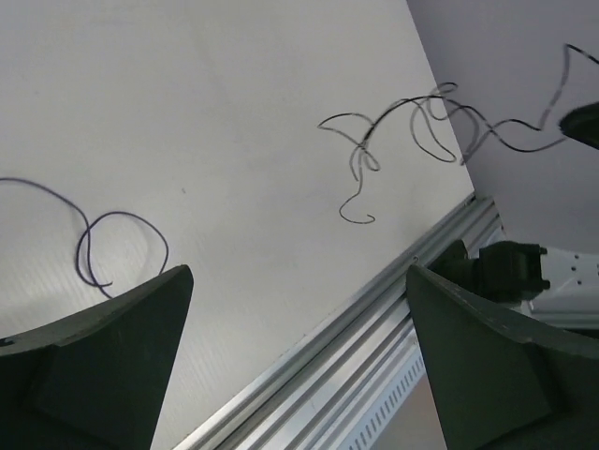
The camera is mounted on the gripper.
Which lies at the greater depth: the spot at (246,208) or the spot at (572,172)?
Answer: The spot at (572,172)
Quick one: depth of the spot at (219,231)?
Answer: About 37.0 cm
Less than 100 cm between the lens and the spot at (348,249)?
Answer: Yes
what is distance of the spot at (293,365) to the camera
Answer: About 40.1 cm
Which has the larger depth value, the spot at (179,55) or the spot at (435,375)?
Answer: The spot at (179,55)
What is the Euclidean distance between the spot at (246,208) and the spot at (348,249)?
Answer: About 16.0 cm
